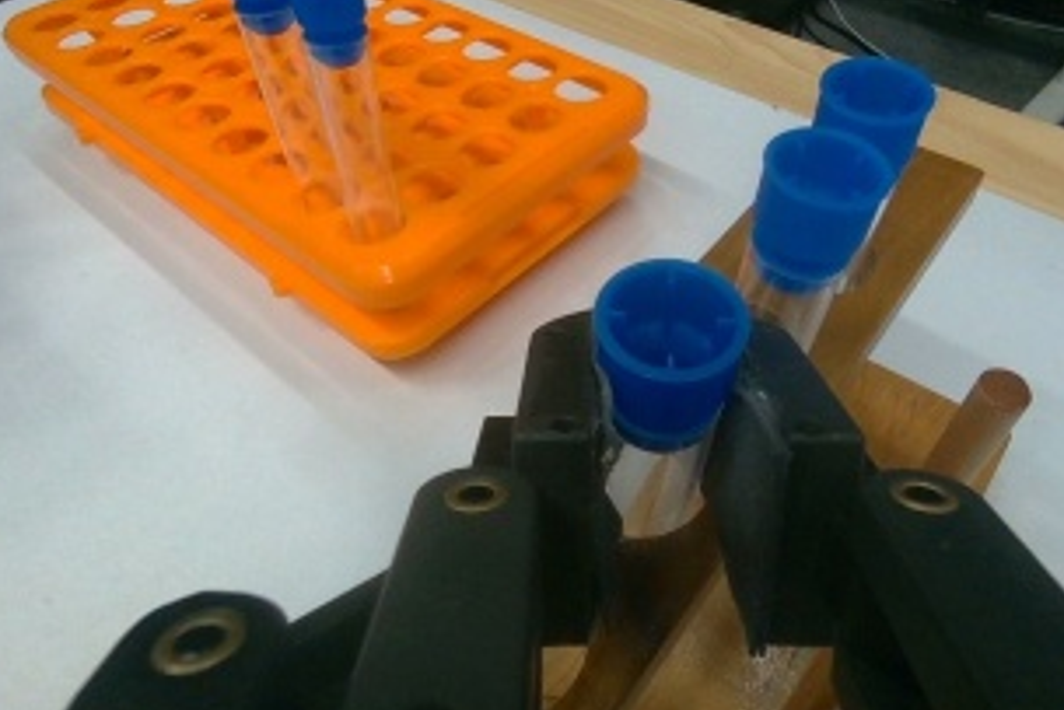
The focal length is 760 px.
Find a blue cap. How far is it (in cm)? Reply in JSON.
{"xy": [670, 320], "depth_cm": 7.6}
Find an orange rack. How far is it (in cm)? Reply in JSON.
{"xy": [512, 117], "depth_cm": 24.7}
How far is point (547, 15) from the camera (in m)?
0.435
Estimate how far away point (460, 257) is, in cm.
21.6
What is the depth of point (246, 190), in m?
0.225
